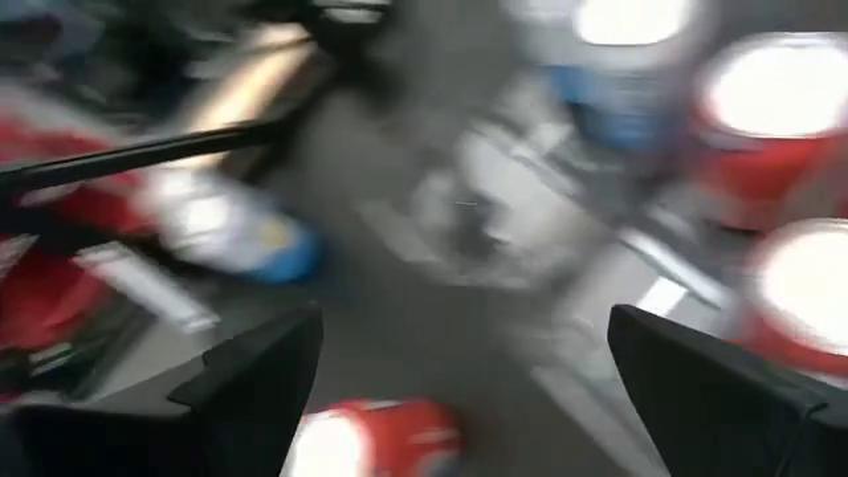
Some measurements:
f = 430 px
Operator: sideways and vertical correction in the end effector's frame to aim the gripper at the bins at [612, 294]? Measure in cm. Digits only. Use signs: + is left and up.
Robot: [-13.1, -9.5]
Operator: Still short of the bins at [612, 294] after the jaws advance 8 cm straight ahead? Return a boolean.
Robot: True
